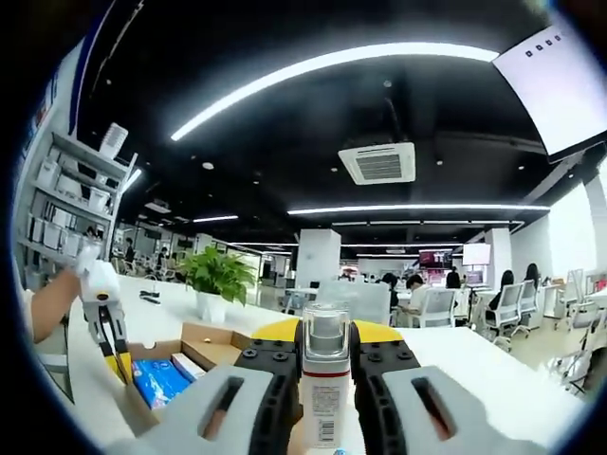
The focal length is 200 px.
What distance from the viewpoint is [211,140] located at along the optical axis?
244.5cm

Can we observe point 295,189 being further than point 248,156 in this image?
Yes

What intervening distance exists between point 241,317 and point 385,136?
7.994ft

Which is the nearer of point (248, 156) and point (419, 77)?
point (419, 77)

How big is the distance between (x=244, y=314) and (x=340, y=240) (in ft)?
14.267

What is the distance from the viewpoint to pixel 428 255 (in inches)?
123.55

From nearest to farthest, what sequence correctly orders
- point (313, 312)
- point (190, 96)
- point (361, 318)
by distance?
point (313, 312)
point (361, 318)
point (190, 96)

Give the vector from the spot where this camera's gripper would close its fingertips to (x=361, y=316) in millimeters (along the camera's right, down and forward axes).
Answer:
(234, 441, 947)

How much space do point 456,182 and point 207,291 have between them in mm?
3676

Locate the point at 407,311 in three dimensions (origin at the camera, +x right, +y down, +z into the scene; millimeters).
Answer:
(1161, 1066, 2320)

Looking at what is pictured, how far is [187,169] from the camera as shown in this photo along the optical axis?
10.135 feet

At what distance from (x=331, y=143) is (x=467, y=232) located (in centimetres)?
475.2

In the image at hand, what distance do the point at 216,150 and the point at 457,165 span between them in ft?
12.277

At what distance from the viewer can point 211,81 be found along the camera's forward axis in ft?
4.891

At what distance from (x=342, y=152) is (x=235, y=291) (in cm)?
209.4

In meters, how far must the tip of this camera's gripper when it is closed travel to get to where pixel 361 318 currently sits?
1.069

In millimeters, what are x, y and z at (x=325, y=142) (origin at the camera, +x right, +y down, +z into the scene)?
(82, -1176, 2483)

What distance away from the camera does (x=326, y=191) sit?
3.680m

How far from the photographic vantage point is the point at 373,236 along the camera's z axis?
498.9 cm

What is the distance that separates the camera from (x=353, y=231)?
513.6 centimetres

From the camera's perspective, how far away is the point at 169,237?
4.533 m

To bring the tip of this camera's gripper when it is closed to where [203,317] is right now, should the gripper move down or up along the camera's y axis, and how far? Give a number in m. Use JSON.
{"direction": "down", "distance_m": 0.322}

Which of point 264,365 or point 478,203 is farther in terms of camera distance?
point 478,203

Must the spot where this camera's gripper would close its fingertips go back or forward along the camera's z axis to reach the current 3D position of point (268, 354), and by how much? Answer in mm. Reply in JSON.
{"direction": "back", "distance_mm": 59}

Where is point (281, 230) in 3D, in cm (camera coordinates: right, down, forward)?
(-95.7, -0.4, 494.0)

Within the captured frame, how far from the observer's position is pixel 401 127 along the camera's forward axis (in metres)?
2.034

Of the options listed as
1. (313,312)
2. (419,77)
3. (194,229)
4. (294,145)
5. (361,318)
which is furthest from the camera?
(194,229)
